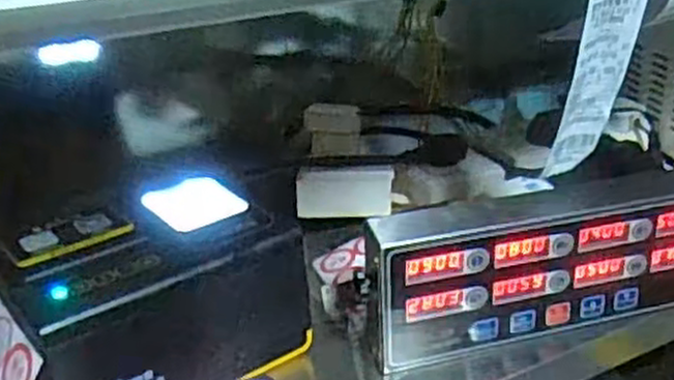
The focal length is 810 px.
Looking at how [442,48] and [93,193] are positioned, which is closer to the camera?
[442,48]

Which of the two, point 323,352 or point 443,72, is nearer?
point 323,352

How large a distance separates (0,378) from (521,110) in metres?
0.522

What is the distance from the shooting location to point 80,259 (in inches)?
21.80

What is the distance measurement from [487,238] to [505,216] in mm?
22

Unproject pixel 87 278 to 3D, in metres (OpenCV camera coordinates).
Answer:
(-0.156, 0.055, 0.531)

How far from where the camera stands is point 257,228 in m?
0.588

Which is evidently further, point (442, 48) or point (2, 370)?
point (442, 48)

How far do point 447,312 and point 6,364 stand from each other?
290mm

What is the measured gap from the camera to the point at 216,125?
1.119 meters

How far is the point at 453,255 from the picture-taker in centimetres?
57.2

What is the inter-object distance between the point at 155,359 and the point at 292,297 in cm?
10.6

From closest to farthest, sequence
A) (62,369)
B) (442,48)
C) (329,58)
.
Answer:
(62,369)
(442,48)
(329,58)

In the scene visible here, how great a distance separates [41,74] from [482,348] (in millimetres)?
691

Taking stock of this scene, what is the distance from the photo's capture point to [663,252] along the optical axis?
61.9cm

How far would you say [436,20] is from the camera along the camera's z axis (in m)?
0.909

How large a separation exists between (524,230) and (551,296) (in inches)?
2.64

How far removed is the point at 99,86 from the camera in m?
1.066

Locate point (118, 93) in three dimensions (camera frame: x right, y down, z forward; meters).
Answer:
(-0.280, -0.124, 1.075)

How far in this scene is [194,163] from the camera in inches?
43.38

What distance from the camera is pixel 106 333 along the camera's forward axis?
514 mm

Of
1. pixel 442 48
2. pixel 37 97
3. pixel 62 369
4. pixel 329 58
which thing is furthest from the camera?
pixel 329 58

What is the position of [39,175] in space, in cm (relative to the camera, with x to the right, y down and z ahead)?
(-37.1, -1.9, 106.0)
